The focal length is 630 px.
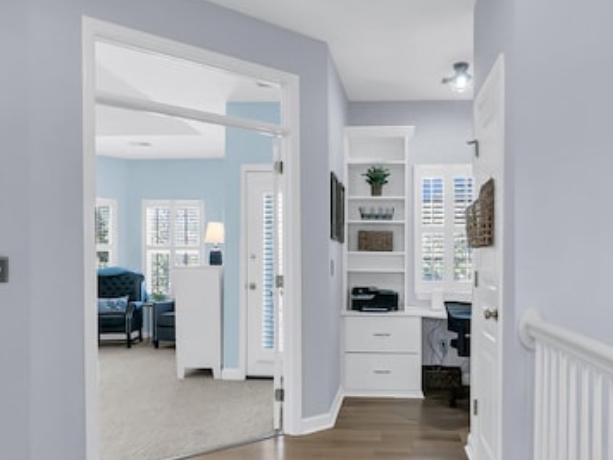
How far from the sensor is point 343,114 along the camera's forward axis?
5.45m

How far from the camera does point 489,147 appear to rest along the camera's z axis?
121 inches

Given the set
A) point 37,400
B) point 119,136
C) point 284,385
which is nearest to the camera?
point 37,400

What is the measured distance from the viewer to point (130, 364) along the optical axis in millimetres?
6955

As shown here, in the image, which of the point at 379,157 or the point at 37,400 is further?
the point at 379,157

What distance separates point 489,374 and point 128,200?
7.91 meters

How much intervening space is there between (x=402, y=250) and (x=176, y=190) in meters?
5.27

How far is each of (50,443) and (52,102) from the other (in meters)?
1.67

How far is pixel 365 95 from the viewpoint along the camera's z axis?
5.71 meters

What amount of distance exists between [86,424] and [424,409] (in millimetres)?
2534

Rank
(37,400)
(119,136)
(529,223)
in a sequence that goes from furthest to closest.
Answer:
(119,136)
(37,400)
(529,223)

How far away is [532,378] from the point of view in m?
2.42

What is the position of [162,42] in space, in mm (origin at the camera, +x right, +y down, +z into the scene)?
(-784, -1028, 3609)

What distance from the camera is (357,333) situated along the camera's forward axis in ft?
16.9

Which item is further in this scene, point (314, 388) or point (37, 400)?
point (314, 388)

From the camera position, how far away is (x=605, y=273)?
7.72 ft

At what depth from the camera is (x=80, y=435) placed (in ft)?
10.5

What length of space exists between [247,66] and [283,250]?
117 centimetres

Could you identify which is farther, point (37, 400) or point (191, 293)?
point (191, 293)

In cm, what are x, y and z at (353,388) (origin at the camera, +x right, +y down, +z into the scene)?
(40, 133, 514)

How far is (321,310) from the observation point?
168 inches

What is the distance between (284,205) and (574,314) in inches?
86.3

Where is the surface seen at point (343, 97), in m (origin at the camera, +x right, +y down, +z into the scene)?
(0.33, -1.13, 5.47)
